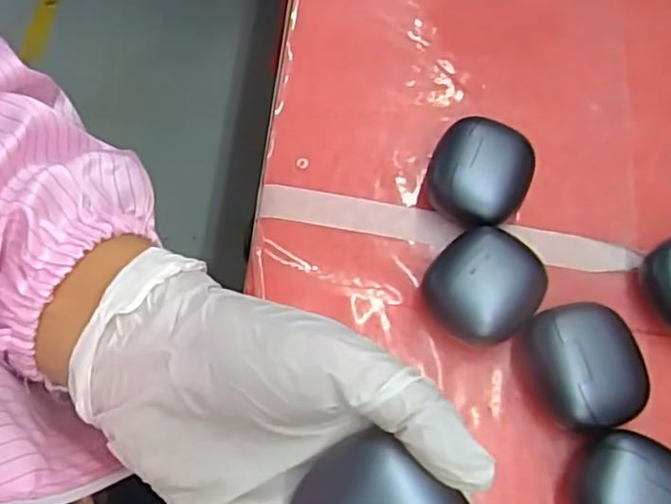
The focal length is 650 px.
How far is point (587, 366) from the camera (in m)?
0.284
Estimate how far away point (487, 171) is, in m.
0.320
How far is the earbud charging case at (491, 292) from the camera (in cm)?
31.2
